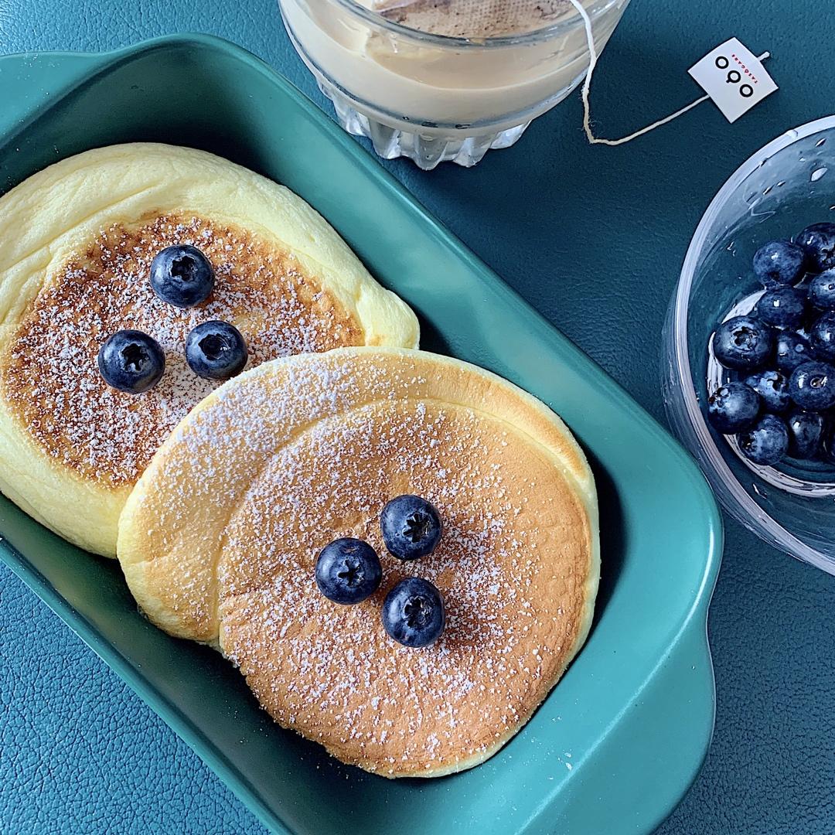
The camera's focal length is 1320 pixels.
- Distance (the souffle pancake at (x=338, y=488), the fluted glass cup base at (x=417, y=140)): 10.0 cm
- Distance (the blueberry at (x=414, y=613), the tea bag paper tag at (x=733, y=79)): 18.6 cm
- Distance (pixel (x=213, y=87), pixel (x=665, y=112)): 13.2 cm
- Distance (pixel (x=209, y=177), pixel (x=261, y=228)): 1.9 cm
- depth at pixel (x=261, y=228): 34.2 cm
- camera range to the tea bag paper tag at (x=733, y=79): 38.4 cm
